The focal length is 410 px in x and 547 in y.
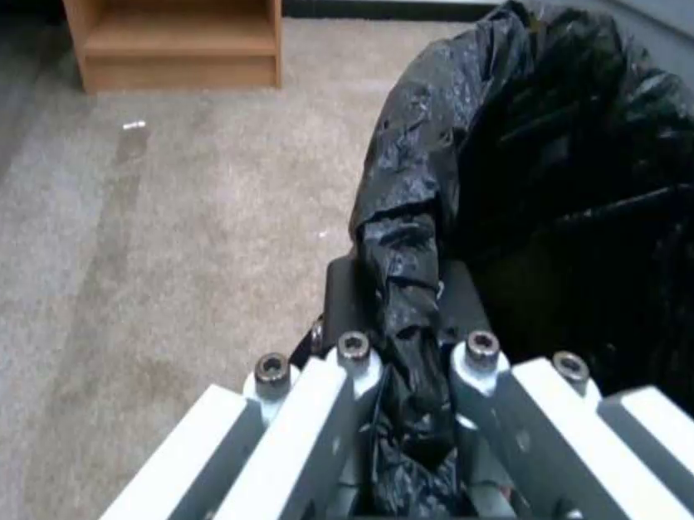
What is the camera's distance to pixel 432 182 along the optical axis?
10.5 centimetres

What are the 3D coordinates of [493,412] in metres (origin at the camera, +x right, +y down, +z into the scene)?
(0.030, 0.023, 0.083)

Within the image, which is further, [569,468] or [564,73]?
[564,73]

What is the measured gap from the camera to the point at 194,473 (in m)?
0.069

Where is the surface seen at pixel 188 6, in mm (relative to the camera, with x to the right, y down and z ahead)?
(-381, -460, 968)

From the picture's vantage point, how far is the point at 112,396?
42.4 centimetres

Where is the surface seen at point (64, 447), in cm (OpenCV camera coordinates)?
(-27.0, 13.4, 38.9)

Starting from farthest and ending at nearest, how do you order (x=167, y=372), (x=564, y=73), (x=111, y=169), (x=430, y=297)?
(x=111, y=169) → (x=167, y=372) → (x=564, y=73) → (x=430, y=297)

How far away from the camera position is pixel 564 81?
0.158 metres

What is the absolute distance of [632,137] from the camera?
174 millimetres

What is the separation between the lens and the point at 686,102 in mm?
168

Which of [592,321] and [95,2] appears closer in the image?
[592,321]

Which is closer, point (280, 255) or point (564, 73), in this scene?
point (564, 73)

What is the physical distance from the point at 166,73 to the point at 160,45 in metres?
0.041

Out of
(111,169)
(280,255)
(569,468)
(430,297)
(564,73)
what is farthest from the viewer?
(111,169)

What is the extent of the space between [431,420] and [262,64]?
87.6 cm

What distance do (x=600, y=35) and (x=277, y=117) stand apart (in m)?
0.728

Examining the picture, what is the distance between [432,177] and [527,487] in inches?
2.29

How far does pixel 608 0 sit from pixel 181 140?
0.980 m

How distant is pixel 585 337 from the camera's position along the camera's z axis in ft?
0.719

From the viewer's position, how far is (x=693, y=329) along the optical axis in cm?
19.3

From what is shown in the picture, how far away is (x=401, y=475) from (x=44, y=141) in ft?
2.703

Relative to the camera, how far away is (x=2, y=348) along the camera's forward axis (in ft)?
1.467
